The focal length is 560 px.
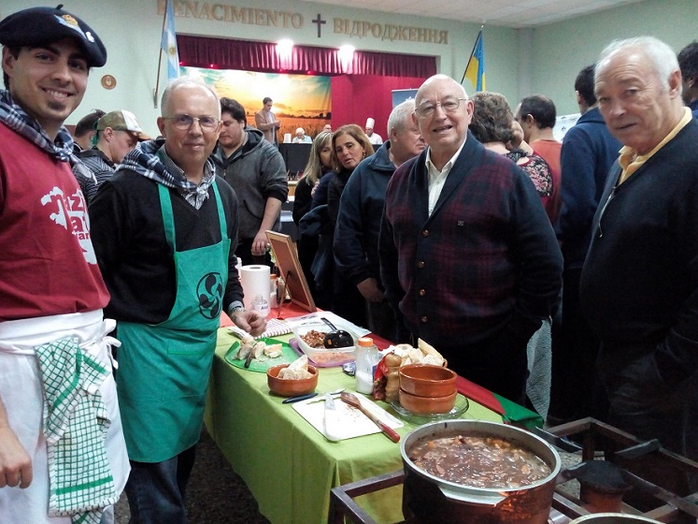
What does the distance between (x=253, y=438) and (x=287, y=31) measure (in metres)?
7.61

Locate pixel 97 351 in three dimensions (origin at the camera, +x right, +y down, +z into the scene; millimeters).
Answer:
(-577, 205, 1281)

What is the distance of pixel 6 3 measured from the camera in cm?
656

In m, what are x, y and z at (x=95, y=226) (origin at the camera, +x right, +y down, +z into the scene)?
(-0.69, -0.09, 1.51)

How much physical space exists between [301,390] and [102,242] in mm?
673

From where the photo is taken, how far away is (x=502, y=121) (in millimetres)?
2598

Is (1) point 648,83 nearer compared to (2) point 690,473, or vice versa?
(2) point 690,473

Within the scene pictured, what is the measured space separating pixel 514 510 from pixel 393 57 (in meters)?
9.08

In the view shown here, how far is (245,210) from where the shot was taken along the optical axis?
376cm

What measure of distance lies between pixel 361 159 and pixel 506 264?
1603 mm

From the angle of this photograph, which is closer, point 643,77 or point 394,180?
point 643,77

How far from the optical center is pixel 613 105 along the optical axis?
4.85 ft

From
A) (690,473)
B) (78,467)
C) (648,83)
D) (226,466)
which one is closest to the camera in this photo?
(690,473)

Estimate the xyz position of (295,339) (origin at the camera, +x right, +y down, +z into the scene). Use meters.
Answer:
(-0.19, 0.28, 2.01)

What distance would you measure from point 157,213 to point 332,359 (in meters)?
0.71

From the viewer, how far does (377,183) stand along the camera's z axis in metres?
2.63

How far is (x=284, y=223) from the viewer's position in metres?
5.45

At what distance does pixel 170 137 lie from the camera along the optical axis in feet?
5.33

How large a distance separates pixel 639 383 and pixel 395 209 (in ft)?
3.11

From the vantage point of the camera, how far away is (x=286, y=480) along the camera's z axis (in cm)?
148

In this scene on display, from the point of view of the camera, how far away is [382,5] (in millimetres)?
8422

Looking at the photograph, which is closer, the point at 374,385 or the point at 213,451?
the point at 374,385

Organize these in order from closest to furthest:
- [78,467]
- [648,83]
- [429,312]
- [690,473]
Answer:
[690,473] < [78,467] < [648,83] < [429,312]
